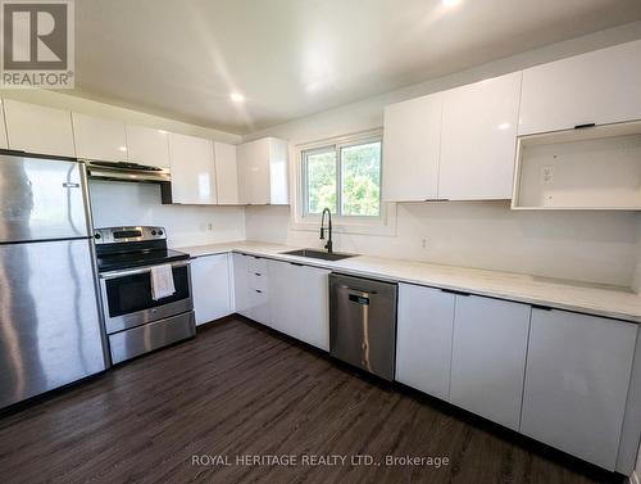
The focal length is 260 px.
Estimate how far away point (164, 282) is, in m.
2.535
